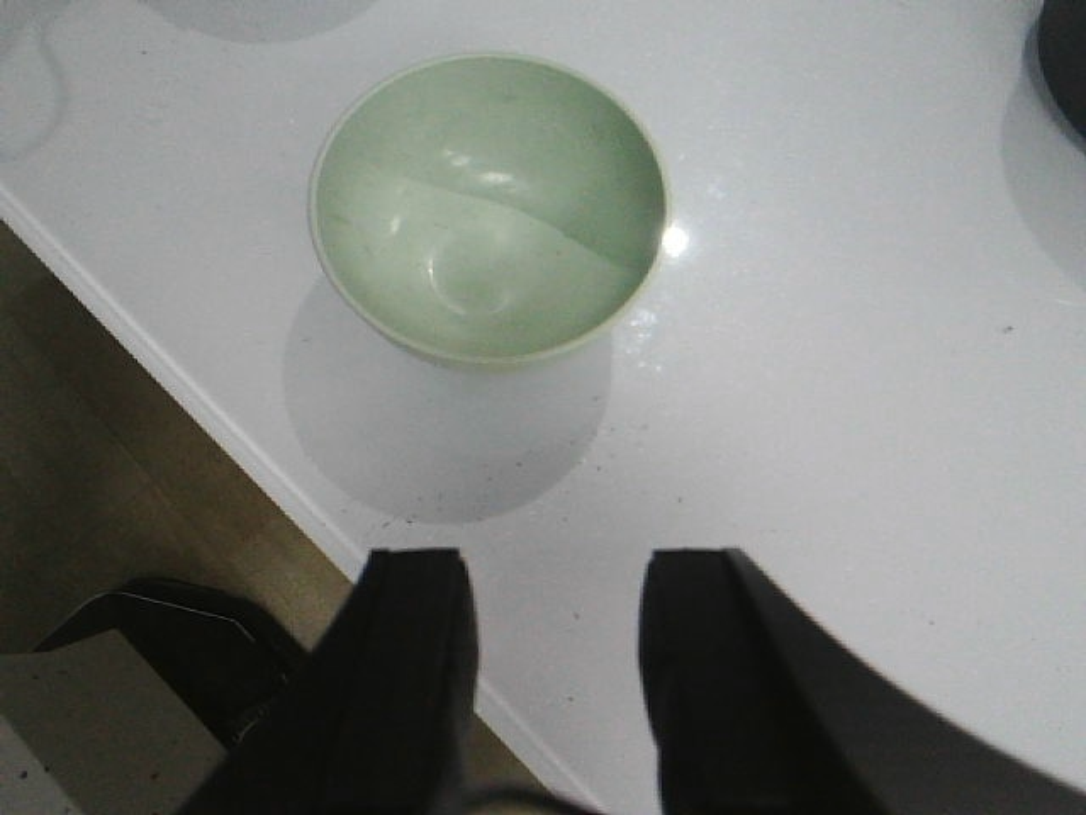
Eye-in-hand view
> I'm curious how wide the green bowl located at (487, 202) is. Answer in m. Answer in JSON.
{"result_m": 0.128}
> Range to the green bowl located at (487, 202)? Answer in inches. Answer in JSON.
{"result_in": 14.0}
